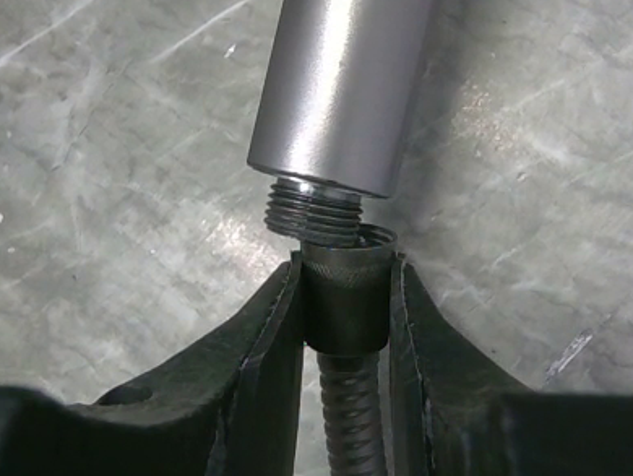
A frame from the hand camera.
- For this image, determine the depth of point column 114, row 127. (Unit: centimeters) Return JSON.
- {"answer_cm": 19.5}
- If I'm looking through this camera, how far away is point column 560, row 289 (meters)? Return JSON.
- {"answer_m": 0.158}
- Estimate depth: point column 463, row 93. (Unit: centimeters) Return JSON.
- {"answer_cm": 16.6}
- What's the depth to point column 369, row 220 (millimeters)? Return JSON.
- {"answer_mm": 173}
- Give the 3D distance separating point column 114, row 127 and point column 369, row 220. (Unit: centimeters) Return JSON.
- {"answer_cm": 8.3}
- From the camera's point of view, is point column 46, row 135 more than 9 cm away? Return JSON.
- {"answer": true}
